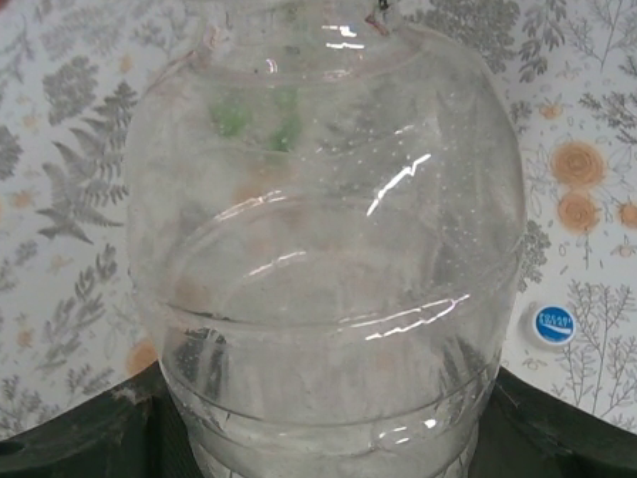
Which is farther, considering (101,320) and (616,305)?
(101,320)

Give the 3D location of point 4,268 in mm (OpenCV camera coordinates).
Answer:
(-247, 23, 440)

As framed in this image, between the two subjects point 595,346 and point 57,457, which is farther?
point 595,346

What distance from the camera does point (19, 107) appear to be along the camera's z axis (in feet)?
1.673

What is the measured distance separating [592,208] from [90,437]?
0.409 metres

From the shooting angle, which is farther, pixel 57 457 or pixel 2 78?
pixel 2 78

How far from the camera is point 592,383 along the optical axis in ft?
1.169

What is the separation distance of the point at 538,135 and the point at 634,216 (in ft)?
0.312

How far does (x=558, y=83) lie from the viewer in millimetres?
460

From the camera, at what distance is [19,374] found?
1.316 feet

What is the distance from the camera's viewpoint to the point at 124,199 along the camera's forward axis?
17.95 inches

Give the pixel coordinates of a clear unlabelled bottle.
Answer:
[320,290]

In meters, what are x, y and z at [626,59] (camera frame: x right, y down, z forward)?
(0.255, -0.148, 0.463)

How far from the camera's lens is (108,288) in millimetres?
423

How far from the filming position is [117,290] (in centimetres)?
42.1

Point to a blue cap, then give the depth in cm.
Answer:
(553,322), 36.2 cm

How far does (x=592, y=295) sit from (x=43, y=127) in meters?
0.467

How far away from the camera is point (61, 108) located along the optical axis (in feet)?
1.650

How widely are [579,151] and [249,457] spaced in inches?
15.95
